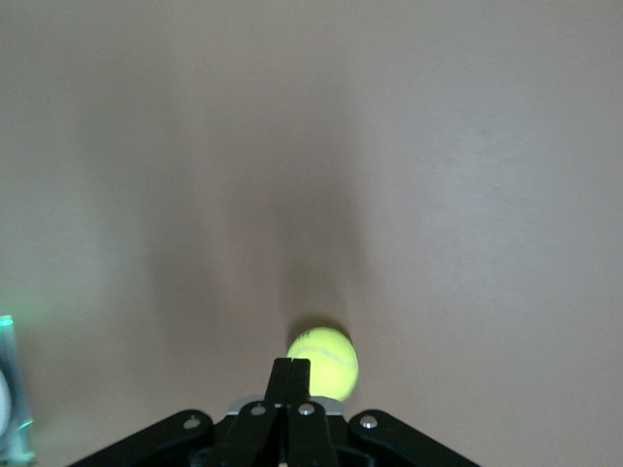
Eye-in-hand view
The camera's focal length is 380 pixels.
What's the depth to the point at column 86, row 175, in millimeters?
Approximately 332 millimeters.
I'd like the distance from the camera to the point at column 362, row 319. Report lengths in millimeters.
Maybe 304 millimeters.
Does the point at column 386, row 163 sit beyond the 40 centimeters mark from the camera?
No
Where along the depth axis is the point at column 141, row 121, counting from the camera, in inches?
Estimated at 12.3 inches.
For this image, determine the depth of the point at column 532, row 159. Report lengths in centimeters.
Estimated at 26.2 centimeters.
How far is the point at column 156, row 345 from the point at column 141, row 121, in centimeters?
Roughly 20.0 centimeters in a straight line.
